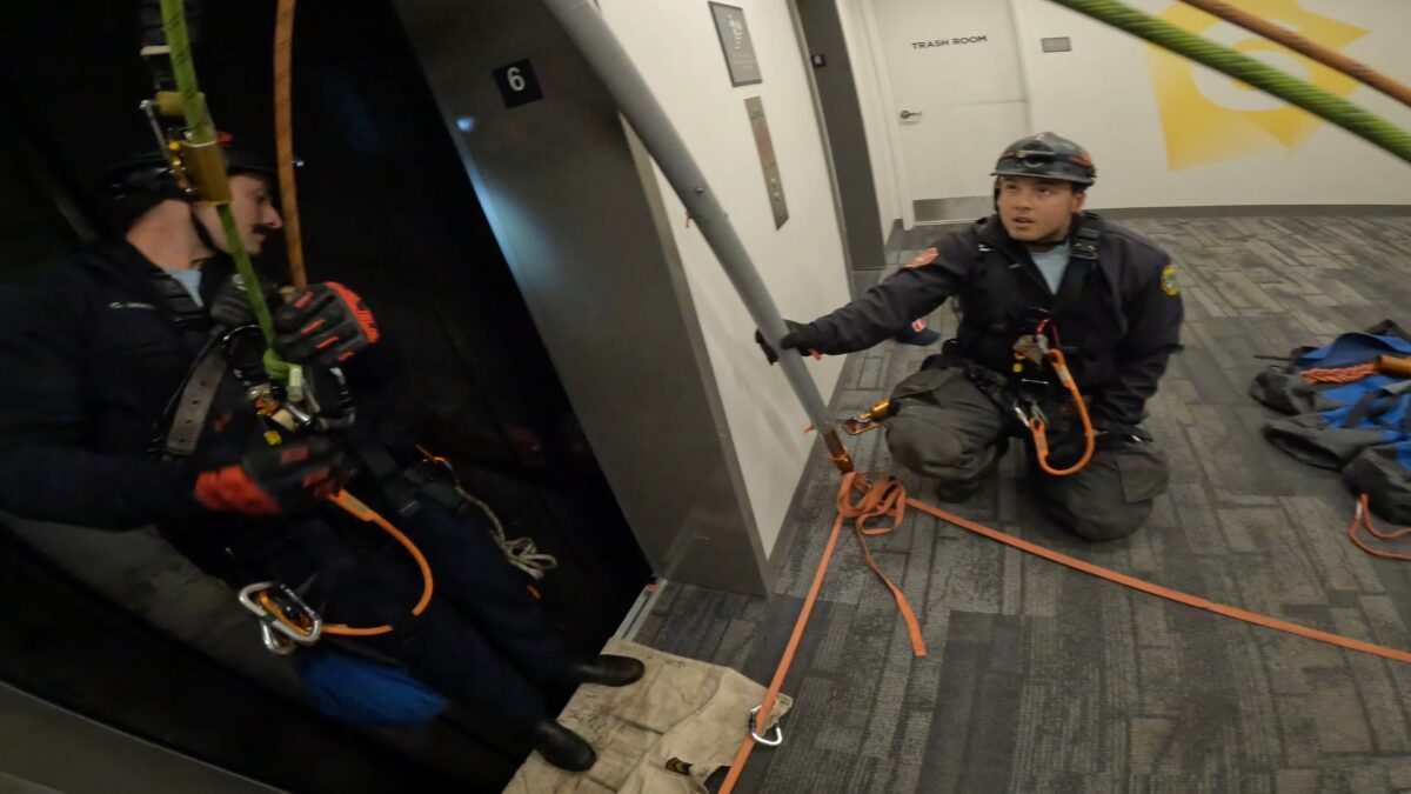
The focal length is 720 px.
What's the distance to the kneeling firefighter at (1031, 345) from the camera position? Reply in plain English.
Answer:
The distance from the camera to the kneeling firefighter at (1031, 345) is 1.68m.
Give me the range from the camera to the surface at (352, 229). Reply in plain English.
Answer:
From where the picture was taken, the surface at (352, 229) is about 1.38m away.
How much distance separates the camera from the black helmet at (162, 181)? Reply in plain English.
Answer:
The distance between the camera and the black helmet at (162, 181) comes out to 1.06m.
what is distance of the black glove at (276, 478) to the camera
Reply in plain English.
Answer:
The black glove at (276, 478) sits 1.06m from the camera.
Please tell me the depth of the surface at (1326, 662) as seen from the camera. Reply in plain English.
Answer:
In camera coordinates, the surface at (1326, 662) has a depth of 1.40m.
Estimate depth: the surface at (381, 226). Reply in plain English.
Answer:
The depth at the surface at (381, 226) is 1.41m.
